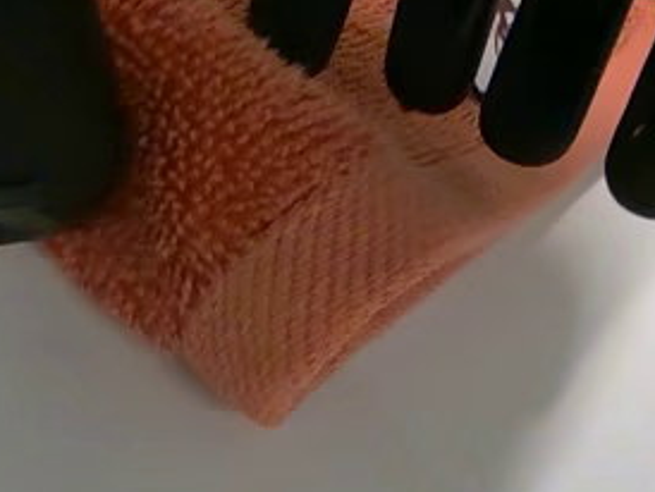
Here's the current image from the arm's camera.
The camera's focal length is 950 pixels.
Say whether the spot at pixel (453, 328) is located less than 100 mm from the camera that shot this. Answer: no
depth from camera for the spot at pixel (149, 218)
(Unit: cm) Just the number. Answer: 11.4
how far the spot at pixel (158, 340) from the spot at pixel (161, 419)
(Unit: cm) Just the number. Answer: 1.0
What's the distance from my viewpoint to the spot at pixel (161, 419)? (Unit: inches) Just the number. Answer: 4.5
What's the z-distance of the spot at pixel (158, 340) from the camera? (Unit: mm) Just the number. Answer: 118
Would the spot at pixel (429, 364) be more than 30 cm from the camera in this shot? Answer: no
